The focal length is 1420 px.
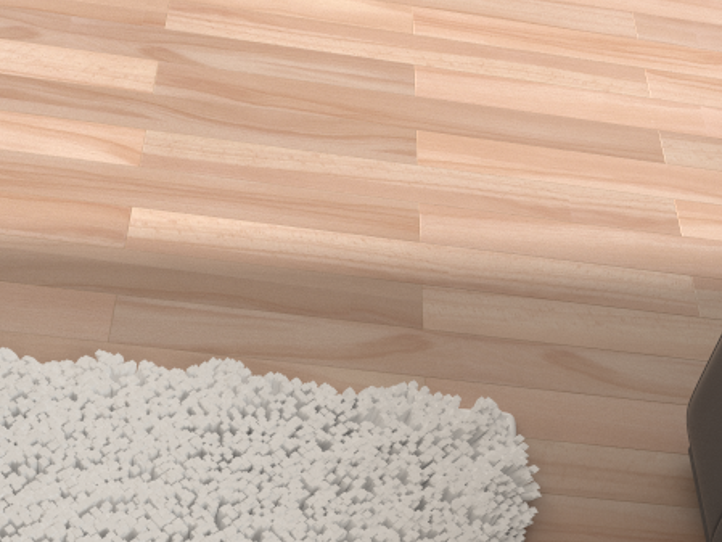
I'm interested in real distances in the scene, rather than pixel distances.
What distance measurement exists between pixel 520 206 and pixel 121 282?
62 cm

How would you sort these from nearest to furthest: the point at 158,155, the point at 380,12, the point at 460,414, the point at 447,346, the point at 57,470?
the point at 57,470 < the point at 460,414 < the point at 447,346 < the point at 158,155 < the point at 380,12

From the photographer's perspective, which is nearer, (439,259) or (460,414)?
(460,414)

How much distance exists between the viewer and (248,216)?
6.70ft

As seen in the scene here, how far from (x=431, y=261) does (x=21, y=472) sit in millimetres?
676

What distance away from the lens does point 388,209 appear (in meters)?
2.10

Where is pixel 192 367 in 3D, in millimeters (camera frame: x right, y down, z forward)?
(-212, 121, 1799)

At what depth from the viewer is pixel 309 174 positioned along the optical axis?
6.98 ft

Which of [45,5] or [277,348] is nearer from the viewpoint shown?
[277,348]

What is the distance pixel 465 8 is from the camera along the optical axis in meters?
2.51

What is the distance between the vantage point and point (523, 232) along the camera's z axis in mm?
2116

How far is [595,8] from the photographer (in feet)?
8.46

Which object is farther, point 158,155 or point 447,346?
point 158,155

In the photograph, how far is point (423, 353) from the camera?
75.4 inches

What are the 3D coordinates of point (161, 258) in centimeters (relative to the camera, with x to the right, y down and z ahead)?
(-27, -2, 196)

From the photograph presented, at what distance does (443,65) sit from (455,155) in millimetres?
230

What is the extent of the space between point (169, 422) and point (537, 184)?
2.52 ft

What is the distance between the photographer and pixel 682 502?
5.92ft

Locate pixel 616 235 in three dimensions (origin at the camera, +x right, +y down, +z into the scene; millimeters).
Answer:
(391, -54, 2146)

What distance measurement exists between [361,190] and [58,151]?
0.44 meters

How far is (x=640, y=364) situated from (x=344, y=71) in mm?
713

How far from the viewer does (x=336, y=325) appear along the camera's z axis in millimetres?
1923

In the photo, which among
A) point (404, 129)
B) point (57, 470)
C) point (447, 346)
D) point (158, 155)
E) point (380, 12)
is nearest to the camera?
point (57, 470)
